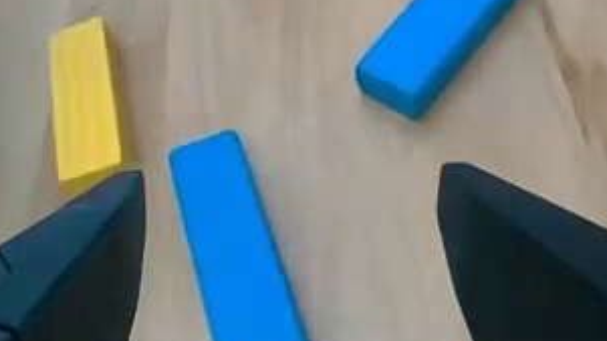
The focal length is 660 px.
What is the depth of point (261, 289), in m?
0.18
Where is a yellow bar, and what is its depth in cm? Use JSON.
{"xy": [85, 99], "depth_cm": 24.0}
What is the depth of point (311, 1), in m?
0.26
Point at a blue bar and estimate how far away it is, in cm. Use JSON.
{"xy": [236, 255], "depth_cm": 19.1}
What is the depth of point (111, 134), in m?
0.23
